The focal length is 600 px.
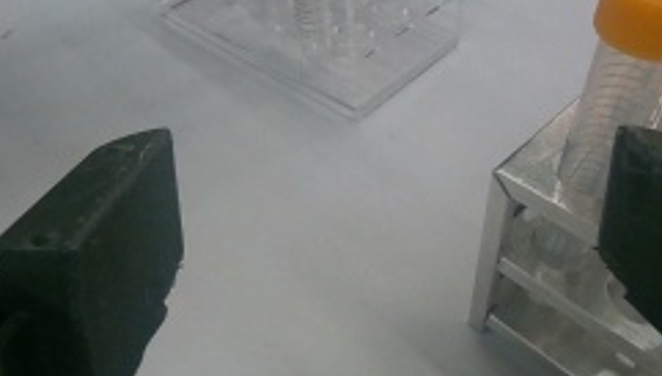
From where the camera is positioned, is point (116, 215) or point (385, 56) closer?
point (116, 215)

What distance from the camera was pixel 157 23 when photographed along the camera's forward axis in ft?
1.126

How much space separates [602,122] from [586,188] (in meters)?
0.020

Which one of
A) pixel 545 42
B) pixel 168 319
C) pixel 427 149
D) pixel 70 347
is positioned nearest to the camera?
pixel 70 347

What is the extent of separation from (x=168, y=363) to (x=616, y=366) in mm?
138

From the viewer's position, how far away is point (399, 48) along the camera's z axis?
29.9 centimetres

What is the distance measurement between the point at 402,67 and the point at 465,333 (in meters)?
0.144

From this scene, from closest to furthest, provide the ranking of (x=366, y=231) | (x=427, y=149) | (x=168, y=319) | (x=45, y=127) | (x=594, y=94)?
(x=594, y=94)
(x=168, y=319)
(x=366, y=231)
(x=427, y=149)
(x=45, y=127)

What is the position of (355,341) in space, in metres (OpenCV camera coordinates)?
(0.008, 0.051, 0.199)

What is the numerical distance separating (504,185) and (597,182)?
0.88 inches

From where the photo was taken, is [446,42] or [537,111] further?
[446,42]

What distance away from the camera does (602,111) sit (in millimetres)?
121

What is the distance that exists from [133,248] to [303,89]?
217mm

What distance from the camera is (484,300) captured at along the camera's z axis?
7.25 inches

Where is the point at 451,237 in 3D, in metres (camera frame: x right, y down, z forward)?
(0.046, 0.019, 0.225)

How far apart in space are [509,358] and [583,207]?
0.073m

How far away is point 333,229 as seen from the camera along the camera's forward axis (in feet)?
0.760

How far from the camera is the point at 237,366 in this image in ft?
0.643

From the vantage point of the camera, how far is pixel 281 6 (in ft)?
0.896

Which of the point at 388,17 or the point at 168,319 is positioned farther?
the point at 388,17

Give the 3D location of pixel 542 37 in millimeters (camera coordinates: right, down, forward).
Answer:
(112, -80, 310)

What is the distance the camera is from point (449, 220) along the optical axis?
231 mm

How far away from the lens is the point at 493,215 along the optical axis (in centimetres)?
15.8
